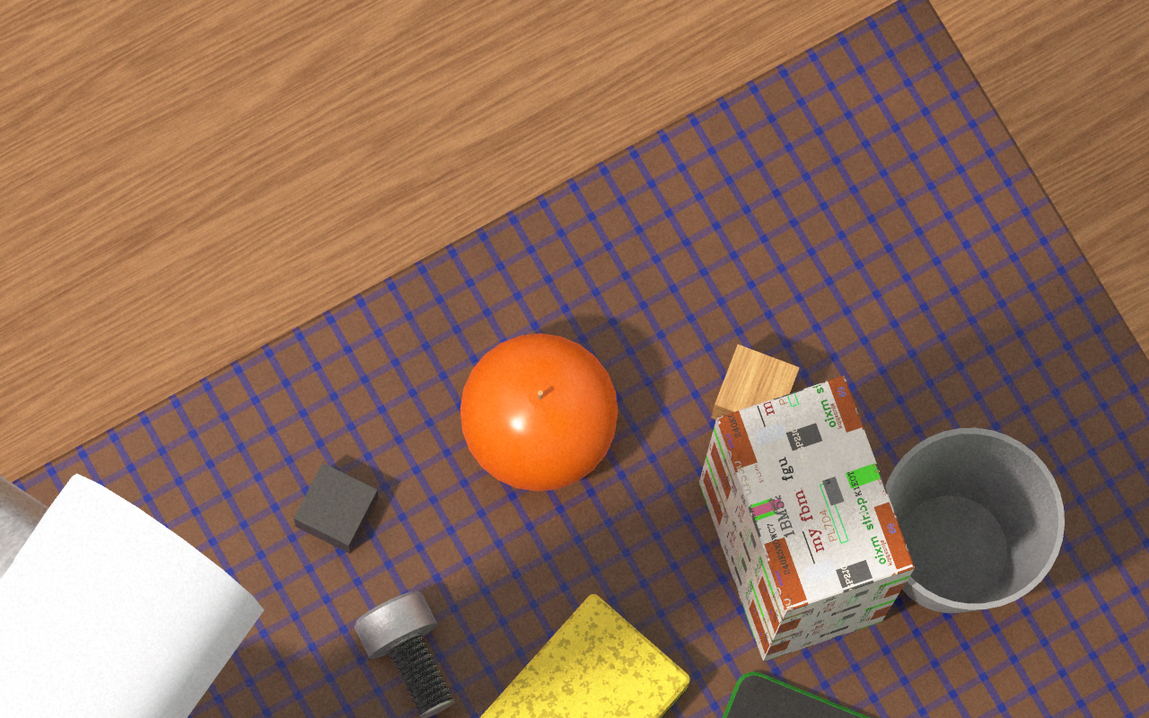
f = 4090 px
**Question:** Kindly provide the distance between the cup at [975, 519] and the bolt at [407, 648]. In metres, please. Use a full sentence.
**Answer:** From the cup at [975, 519] to the bolt at [407, 648] it is 0.3 metres.

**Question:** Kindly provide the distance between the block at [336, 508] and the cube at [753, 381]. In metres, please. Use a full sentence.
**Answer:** From the block at [336, 508] to the cube at [753, 381] it is 0.2 metres.

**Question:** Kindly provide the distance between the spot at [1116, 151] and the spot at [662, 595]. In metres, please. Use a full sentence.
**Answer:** From the spot at [1116, 151] to the spot at [662, 595] it is 1.1 metres.

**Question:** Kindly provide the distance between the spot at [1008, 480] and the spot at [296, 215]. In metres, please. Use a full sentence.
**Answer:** From the spot at [1008, 480] to the spot at [296, 215] it is 1.1 metres.

